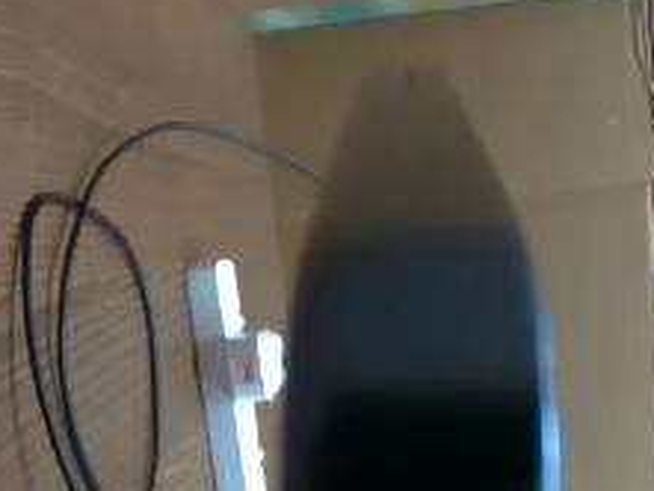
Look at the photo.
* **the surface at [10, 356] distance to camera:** 432 mm
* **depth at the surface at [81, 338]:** 514 mm
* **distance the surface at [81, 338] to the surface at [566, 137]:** 717 mm
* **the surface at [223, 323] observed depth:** 723 mm
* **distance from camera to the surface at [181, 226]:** 730 mm
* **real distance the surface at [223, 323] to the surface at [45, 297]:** 256 mm
